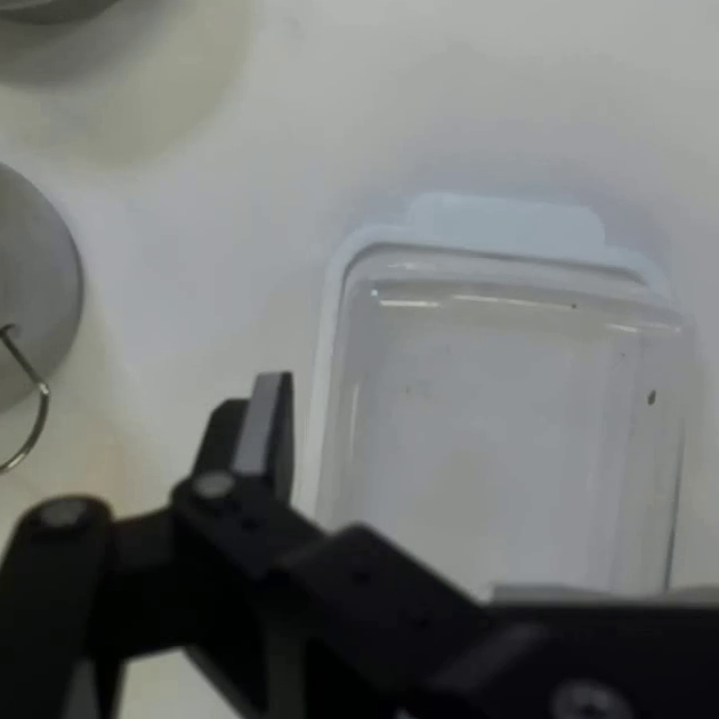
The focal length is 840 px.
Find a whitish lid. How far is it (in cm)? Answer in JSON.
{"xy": [503, 220], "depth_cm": 27.3}
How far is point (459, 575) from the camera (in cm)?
27.6
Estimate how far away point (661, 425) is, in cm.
27.2
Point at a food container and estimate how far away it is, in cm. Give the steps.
Pixel: (475, 354)
Edges: (313, 373), (692, 421)
Apparent size = √((692 - 313)² + (421 - 373)²) = 382 px
True size ≈ 12.4 cm
Depth = focal length · true size / apparent size = 840 · 12.4 / 382 = 27.3 cm
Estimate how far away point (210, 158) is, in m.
0.28
